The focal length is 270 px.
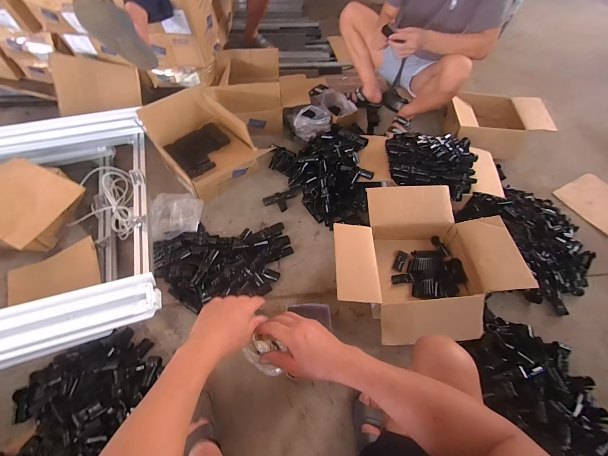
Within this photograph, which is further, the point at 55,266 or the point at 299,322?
the point at 55,266

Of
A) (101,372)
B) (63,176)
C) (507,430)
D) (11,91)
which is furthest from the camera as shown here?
(11,91)

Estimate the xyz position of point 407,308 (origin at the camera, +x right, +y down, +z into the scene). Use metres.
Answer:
(0.300, 0.232, 0.780)

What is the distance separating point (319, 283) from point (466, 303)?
17.89 inches

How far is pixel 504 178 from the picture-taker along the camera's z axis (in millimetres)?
1278

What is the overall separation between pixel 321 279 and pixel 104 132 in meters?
1.04

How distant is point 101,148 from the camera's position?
3.658 feet

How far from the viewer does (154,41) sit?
1081 millimetres

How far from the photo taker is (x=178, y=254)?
952mm

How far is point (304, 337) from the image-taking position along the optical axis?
42.7 cm

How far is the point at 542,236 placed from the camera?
1.05 meters

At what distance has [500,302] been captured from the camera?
97.3cm

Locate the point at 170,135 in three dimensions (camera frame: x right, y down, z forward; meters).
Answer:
(-0.551, -0.380, 1.112)

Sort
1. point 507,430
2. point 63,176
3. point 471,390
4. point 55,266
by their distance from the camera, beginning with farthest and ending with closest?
point 63,176, point 55,266, point 471,390, point 507,430

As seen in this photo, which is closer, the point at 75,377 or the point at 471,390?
the point at 471,390

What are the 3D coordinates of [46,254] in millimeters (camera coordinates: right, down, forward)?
(-930, 97, 973)

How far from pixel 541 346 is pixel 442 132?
104.6 centimetres

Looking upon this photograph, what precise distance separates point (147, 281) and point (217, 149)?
0.63 metres

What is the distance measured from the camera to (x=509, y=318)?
95.7 cm

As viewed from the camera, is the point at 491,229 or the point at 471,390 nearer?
the point at 471,390

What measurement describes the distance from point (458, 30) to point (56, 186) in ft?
5.48

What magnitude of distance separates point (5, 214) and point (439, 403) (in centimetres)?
135.5

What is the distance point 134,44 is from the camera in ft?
2.79
